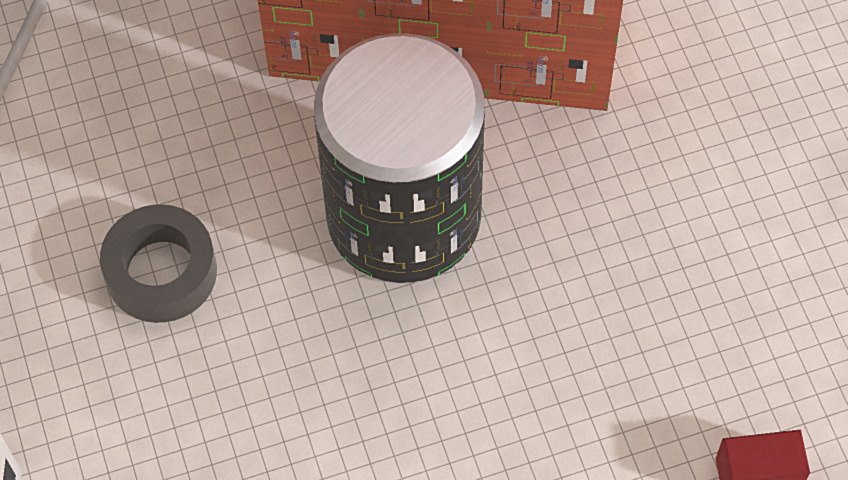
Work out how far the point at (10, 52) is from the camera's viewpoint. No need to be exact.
99 centimetres

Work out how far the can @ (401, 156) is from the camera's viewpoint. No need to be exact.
84 centimetres

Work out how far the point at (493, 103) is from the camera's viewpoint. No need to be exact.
98 centimetres

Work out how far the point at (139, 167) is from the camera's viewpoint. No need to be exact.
96 centimetres

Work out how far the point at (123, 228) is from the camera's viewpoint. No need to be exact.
93 centimetres

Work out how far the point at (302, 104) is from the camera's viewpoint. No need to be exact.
98 centimetres

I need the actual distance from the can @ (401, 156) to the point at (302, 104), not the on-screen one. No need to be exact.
15 centimetres

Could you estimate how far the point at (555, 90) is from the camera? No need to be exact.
96 centimetres

